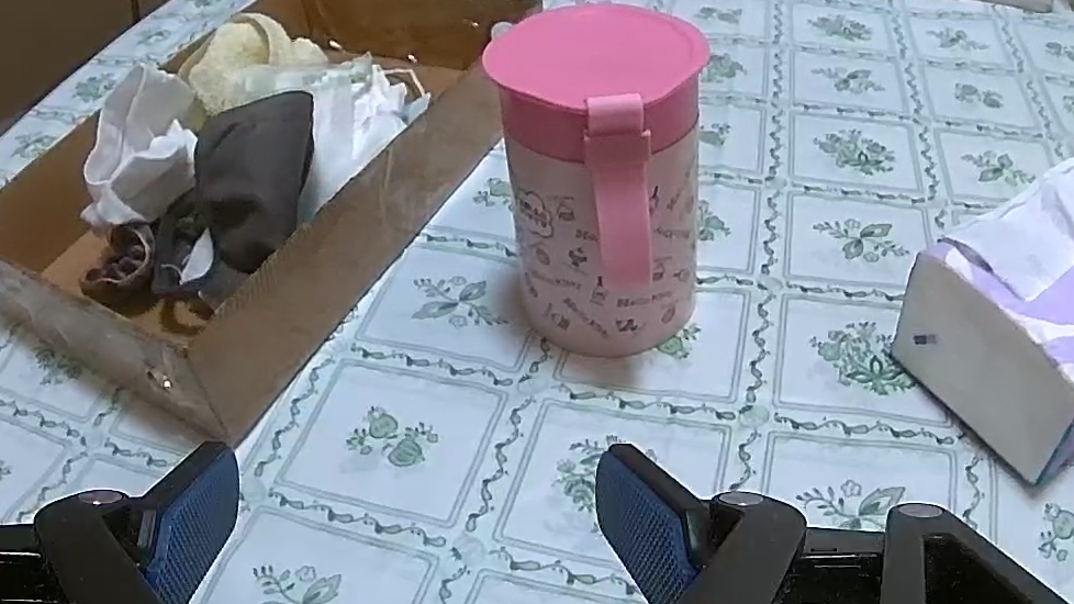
Prompt: Would a gripper moving from the purple tissue pack at pixel x=1038, y=372 to the pink cup at pixel x=599, y=85 need to go rightward in the frame?
Response: no

Prompt: If I put my fingers on the left side of the pink cup at pixel x=599, y=85, from the camera's view, are they between the pink cup at pixel x=599, y=85 and the purple tissue pack at pixel x=1038, y=372?
Response: no

